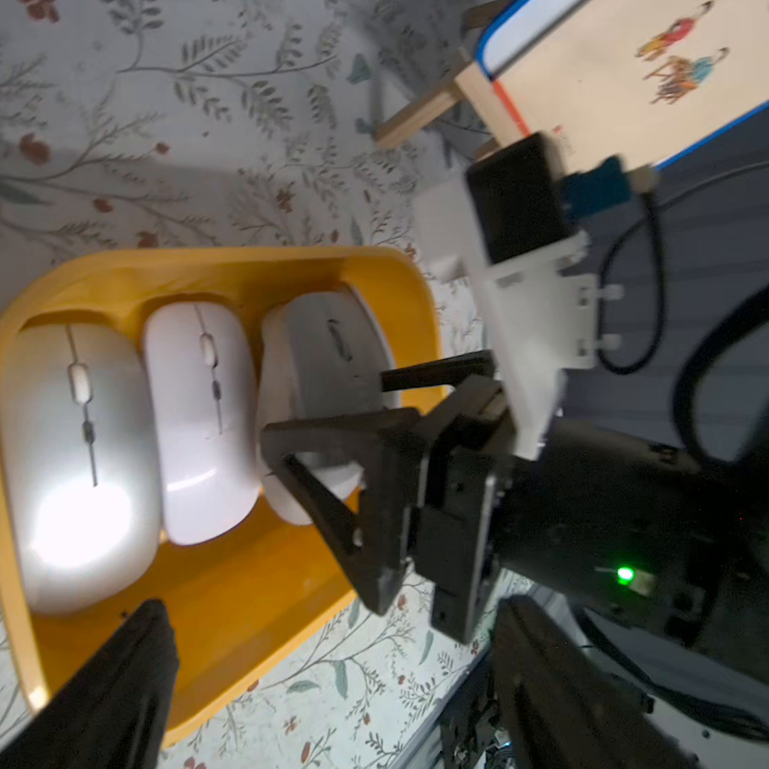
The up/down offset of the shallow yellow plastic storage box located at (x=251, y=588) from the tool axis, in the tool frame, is 11 cm down.
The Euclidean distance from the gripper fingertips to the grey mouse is 12 cm.
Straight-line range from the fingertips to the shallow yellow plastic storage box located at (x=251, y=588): 15 cm.
